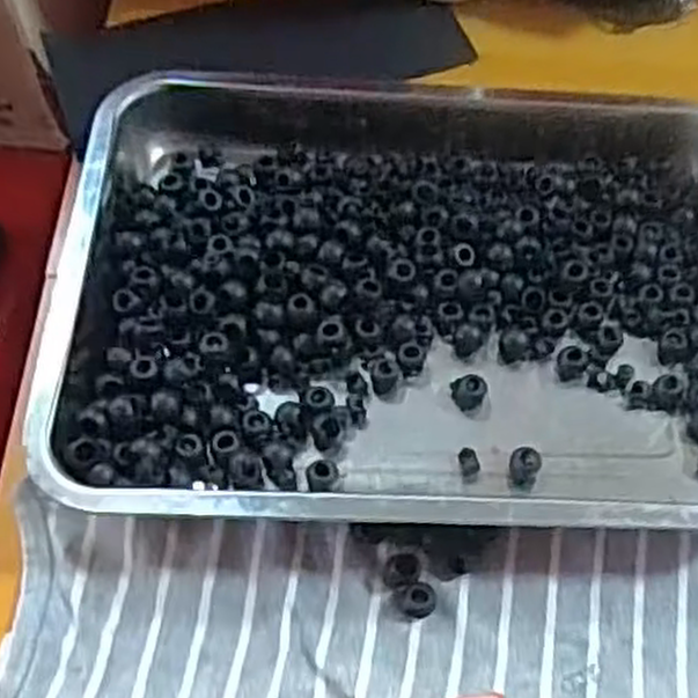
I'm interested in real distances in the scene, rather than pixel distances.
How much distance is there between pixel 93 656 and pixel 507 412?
22.0 centimetres

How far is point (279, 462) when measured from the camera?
16.64 inches

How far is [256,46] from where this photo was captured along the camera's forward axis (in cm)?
63.6

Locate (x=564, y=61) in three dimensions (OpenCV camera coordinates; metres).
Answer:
(0.133, -0.175, 0.572)

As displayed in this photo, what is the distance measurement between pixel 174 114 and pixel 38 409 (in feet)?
0.643

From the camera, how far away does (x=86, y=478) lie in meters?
0.401

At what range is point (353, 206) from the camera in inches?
19.20

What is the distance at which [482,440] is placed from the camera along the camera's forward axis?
1.436 ft

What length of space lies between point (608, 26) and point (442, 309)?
25.2cm

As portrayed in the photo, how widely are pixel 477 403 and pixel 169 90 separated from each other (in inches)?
9.54

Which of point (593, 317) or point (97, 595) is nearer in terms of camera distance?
point (97, 595)

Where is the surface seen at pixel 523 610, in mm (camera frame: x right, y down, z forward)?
(78, 117, 395)

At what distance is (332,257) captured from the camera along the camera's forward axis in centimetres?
46.8

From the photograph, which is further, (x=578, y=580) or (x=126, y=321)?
(x=126, y=321)

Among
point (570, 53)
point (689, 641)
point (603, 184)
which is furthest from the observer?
point (570, 53)

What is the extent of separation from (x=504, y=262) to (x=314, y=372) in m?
0.114

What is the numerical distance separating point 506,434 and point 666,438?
78 millimetres

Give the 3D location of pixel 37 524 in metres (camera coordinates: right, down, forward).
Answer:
(-0.141, 0.081, 0.424)

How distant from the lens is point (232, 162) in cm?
52.4

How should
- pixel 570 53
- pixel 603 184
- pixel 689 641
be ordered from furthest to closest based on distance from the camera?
pixel 570 53
pixel 603 184
pixel 689 641

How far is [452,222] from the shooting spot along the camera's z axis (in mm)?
480

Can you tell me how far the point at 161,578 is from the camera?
16.06 inches

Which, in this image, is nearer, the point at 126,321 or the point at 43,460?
the point at 43,460
